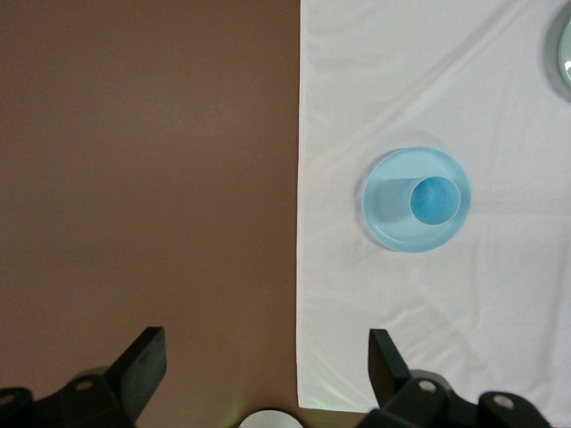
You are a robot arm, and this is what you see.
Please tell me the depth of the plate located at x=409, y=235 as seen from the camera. 61.0cm
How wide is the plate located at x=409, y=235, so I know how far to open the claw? 18.7cm
